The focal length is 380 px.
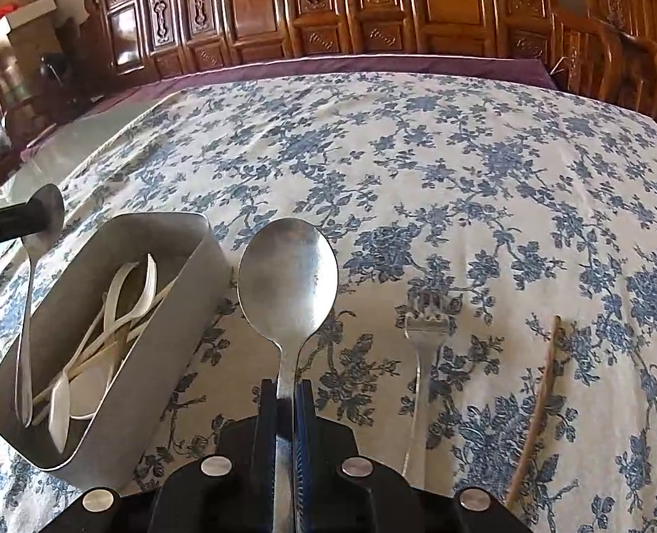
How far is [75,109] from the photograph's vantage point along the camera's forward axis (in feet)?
4.821

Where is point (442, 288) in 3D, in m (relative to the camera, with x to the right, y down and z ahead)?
(0.081, 0.015, 0.260)

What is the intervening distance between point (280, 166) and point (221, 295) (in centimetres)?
18.5

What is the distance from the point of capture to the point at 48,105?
4.486 ft

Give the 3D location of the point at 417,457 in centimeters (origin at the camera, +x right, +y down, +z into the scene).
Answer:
(5.0, 10.0, 18.0)

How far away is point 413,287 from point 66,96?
1997mm

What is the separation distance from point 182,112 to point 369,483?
0.708m

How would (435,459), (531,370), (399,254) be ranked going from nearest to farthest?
(435,459) → (531,370) → (399,254)

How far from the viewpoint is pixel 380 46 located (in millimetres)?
1122

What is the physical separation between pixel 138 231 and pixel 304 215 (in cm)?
14.9

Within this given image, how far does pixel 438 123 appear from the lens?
0.442 meters

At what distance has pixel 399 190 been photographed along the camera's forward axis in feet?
1.138

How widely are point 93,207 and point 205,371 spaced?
1.112 feet

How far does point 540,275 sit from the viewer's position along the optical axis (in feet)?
0.835

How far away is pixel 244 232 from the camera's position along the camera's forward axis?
0.335 meters

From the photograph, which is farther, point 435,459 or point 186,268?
point 186,268

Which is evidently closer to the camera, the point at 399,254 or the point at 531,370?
the point at 531,370

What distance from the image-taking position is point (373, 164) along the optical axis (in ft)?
1.260

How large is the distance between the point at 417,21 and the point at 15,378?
52.19 inches

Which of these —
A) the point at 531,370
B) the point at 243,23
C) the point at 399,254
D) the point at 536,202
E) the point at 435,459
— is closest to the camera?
the point at 435,459

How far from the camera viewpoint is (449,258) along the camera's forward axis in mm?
278

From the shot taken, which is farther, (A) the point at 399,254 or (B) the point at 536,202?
(B) the point at 536,202

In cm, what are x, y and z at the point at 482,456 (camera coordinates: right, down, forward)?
(8.6, 9.9, 17.3)
